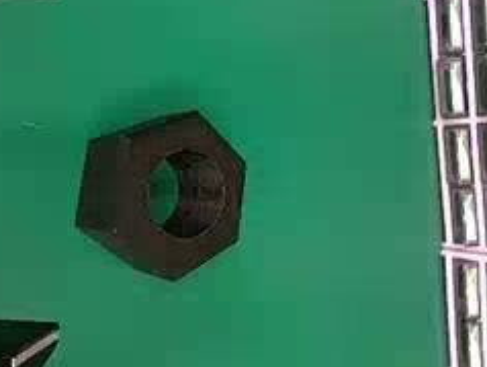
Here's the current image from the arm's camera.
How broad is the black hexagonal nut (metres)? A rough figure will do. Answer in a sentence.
It measures about 0.09 m.
